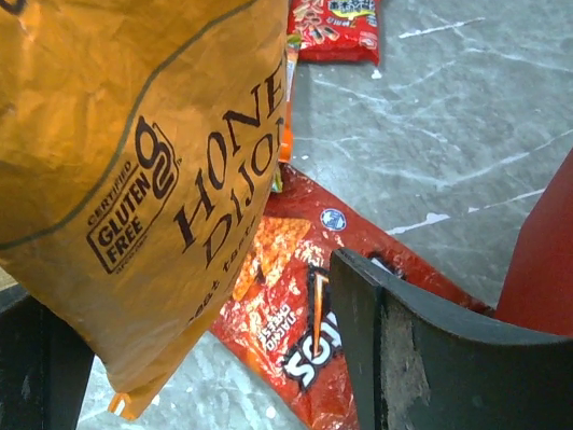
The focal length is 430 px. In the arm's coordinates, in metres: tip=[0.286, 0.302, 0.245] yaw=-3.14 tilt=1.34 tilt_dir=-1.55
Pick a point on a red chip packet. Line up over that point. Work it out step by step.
Red chip packet: pixel (334, 9)
Going straight down, the gripper lands at: (253, 342)
Error right in the image ~ 0.098 m
Error up in the image ~ 0.361 m
Image right, in the arm's axes = (cos(yaw), sin(yaw)) = (cos(-3.14), sin(-3.14)) = (-1.000, -0.002)
Image up, in the arm's axes = (-sin(yaw), cos(yaw)) = (0.002, -1.000)
Move = error right * image right + error up * image up = 0.098 * (-1.000, -0.002) + 0.361 * (0.002, -1.000) = (-0.097, -0.361) m
Goal = tip + move = (0.286, 0.302) + (-0.097, -0.361) = (0.189, -0.059) m
Distance to move = sqrt((-0.097)**2 + (-0.361)**2) = 0.374 m
Already lined up (within 0.02 m)? 0.374 >= 0.02, so no
